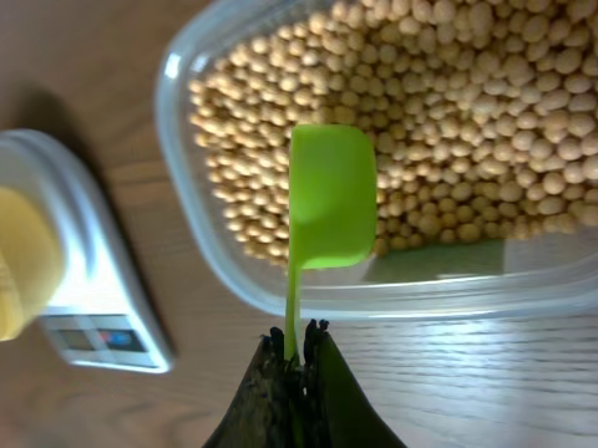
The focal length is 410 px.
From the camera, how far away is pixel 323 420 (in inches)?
2.45

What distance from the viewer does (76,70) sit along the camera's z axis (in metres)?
0.28

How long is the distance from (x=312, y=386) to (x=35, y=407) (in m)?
0.63

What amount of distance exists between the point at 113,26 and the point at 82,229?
14.0 centimetres

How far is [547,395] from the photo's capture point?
0.20m

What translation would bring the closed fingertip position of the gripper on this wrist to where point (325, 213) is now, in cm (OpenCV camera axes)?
(1.0, -3.7, 1.2)

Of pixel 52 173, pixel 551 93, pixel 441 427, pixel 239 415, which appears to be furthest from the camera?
pixel 52 173

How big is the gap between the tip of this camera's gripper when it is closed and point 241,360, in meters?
0.21

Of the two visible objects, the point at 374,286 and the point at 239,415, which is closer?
the point at 239,415

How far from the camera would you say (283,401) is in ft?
0.23

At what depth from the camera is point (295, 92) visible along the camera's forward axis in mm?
149

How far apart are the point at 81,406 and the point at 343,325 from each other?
38.8cm

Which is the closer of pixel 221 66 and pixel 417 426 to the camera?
pixel 221 66

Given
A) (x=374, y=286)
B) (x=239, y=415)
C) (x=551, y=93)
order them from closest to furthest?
1. (x=239, y=415)
2. (x=551, y=93)
3. (x=374, y=286)

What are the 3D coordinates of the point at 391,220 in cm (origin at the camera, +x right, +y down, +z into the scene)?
(3.6, -0.1, 15.8)

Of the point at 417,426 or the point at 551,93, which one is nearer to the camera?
the point at 551,93

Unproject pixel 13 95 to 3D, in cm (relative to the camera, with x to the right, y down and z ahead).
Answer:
(-23.7, -10.7, 32.3)

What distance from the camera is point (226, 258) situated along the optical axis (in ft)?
0.55

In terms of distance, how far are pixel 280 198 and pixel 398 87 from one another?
6.0cm

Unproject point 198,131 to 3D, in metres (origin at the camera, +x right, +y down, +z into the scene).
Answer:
(-0.040, -0.037, 0.161)

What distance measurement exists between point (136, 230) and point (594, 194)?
0.919 feet

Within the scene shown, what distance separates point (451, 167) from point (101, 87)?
240mm

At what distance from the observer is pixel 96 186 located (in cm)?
29.7

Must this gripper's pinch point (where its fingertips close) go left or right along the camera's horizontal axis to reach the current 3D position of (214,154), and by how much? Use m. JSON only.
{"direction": "left", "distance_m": 0.031}

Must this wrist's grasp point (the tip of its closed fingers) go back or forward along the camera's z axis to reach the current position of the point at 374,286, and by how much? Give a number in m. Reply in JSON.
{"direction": "forward", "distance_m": 0.052}

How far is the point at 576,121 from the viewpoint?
0.12 meters

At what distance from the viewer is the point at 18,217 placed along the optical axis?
26.8cm
